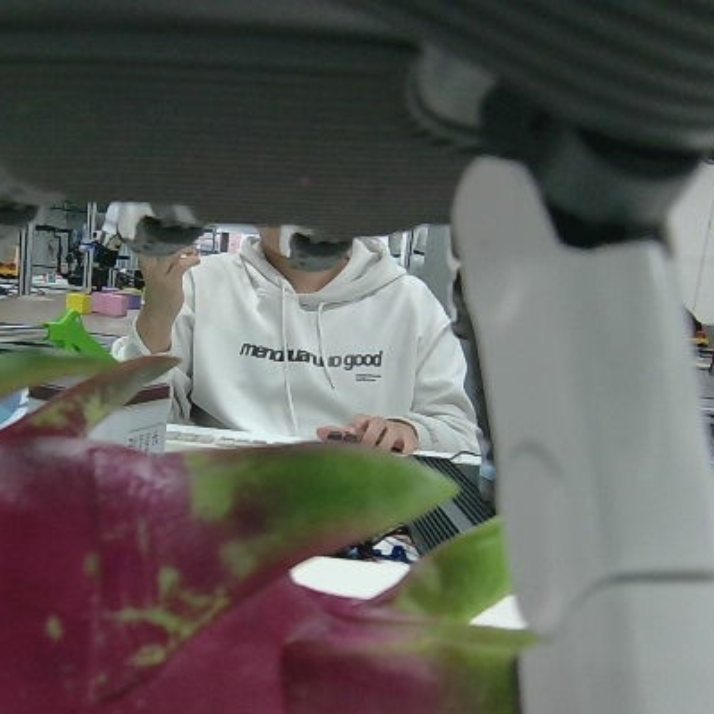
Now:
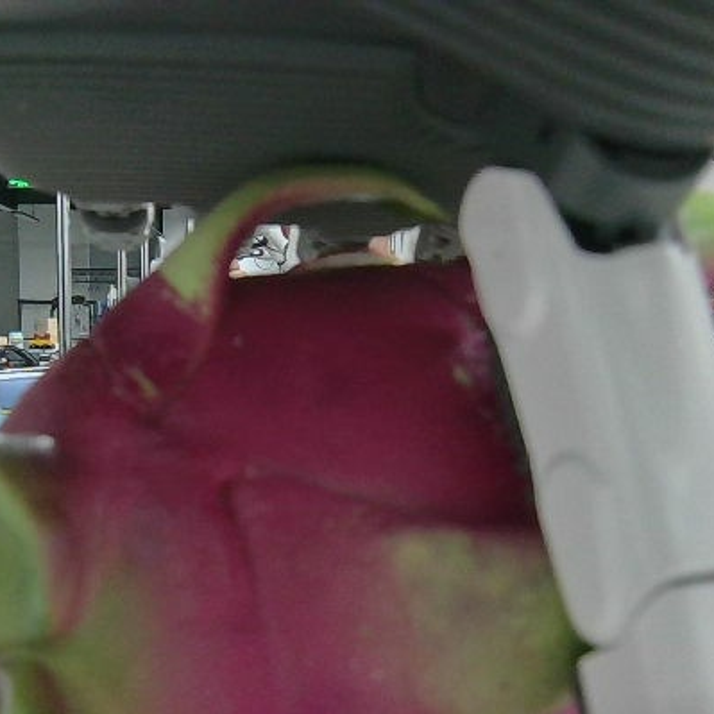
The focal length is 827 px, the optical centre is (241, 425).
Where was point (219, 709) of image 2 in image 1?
out of view
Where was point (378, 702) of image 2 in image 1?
out of view
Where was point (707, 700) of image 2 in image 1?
out of view
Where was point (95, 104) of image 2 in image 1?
on the gripper
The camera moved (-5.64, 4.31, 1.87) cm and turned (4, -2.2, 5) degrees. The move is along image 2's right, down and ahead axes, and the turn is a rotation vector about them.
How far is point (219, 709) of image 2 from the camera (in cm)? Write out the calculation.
In image 1: out of view, so can't triangulate
Depth by eye: about 8.4 cm
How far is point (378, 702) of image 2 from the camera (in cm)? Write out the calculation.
In image 1: out of view, so can't triangulate
Depth by eye: about 8.4 cm
